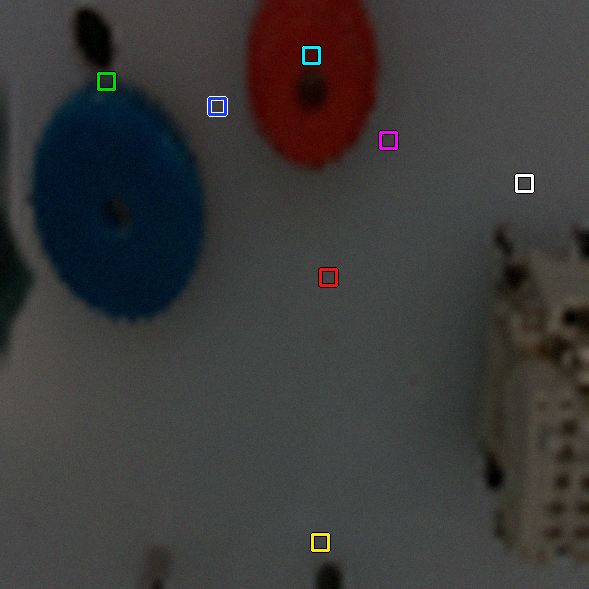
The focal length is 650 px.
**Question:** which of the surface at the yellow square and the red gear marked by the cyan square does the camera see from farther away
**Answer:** The surface at the yellow square.

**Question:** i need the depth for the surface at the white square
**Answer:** About 0.310 m.

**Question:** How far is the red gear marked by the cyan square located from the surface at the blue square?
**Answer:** About 0.067 m.

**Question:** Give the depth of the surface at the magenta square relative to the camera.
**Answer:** About 0.308 m.

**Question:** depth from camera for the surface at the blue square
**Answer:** About 0.316 m.

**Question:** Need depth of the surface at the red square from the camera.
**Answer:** About 0.334 m.

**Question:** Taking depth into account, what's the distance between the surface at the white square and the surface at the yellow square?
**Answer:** About 0.246 m.

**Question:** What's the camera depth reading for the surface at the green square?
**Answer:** About 0.319 m.

